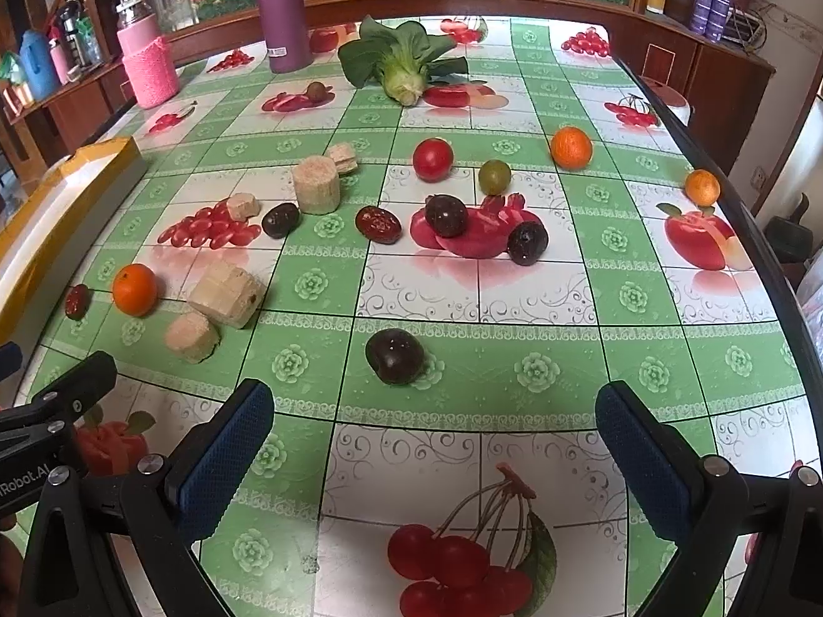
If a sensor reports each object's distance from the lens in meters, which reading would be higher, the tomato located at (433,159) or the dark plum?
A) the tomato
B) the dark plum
A
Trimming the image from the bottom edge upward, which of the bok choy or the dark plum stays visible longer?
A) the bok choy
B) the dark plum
A
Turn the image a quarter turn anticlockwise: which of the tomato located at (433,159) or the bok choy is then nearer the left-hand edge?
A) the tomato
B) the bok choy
B
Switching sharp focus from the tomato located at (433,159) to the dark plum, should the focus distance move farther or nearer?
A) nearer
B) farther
A
